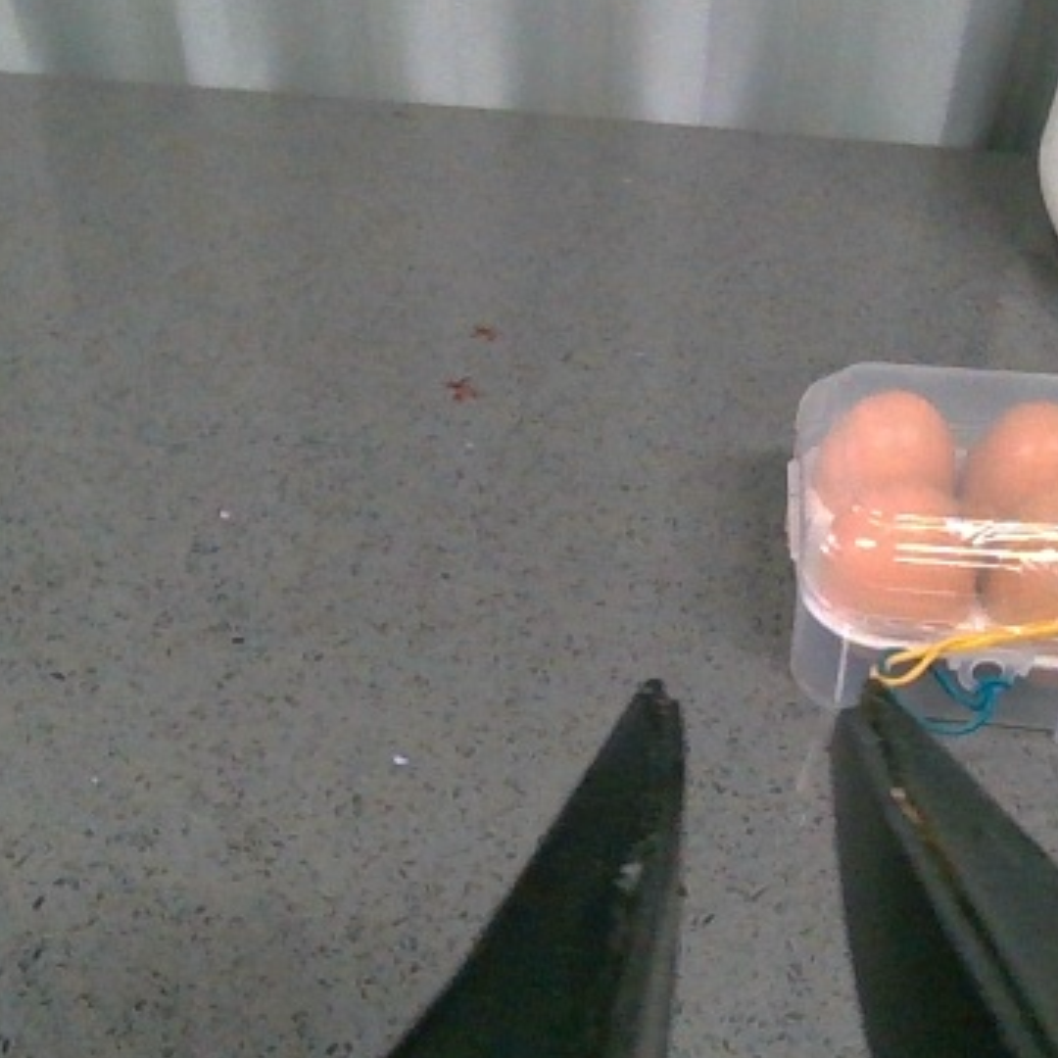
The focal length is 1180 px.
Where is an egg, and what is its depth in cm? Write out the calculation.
Pixel: (889, 442)
Endpoints: (818, 457), (954, 436)
Span in the image = √((954 − 818)² + (457 − 436)²) = 138 px
True span ≈ 4.2 cm
Depth = focal length × true span ÷ span in the image = 1180 × 4.2 ÷ 138 = 35.9 cm
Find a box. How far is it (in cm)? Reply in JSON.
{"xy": [980, 530], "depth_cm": 31.5}
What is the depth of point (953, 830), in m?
0.078
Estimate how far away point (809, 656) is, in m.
0.331
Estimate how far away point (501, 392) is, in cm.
46.1
